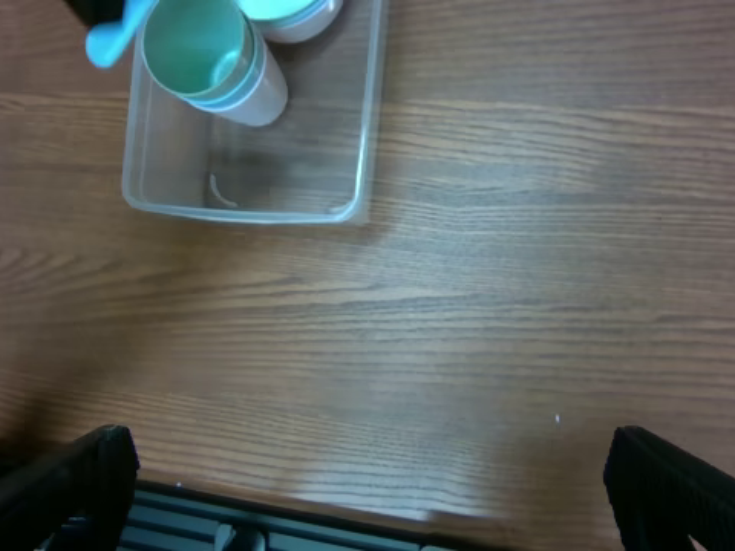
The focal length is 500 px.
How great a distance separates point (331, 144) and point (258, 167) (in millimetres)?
72

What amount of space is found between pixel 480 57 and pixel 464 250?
0.544 ft

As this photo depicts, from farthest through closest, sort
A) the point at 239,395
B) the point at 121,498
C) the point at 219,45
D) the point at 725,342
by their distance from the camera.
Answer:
the point at 239,395
the point at 725,342
the point at 219,45
the point at 121,498

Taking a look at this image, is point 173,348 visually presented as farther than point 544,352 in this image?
Yes

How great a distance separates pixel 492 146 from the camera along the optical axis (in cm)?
41.8

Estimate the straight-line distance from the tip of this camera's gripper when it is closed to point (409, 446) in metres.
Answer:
0.34

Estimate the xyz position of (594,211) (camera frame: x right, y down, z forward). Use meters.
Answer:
(0.184, -0.051, 0.401)

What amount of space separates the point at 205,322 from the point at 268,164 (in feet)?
0.51

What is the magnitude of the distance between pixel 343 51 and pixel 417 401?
1.035 feet

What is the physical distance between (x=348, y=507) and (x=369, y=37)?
412 mm

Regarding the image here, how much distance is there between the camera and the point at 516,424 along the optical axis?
40.5 cm

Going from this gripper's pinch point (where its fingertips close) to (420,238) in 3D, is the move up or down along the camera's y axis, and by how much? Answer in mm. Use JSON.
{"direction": "up", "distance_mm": 66}

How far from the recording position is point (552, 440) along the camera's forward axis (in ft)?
1.31

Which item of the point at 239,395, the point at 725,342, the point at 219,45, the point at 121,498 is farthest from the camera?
the point at 239,395

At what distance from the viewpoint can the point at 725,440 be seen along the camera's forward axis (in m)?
0.38

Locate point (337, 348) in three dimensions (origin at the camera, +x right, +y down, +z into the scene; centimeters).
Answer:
(-2.6, 6.3, 43.5)

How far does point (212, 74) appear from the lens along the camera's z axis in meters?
0.34

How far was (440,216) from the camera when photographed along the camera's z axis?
423mm

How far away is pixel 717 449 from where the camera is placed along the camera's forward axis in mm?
377

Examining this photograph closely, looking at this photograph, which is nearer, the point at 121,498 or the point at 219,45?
the point at 121,498

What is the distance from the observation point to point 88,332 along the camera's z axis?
1.577 feet

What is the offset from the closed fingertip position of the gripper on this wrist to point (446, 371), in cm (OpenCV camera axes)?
(6.7, 4.6, 32.2)

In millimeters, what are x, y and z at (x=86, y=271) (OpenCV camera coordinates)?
(-276, -4, 484)

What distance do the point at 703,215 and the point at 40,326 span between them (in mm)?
606

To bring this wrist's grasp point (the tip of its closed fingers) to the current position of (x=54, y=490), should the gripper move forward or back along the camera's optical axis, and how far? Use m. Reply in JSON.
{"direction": "back", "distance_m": 0.022}

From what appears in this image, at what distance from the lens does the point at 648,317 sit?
39.1 cm

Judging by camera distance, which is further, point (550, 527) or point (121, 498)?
point (550, 527)
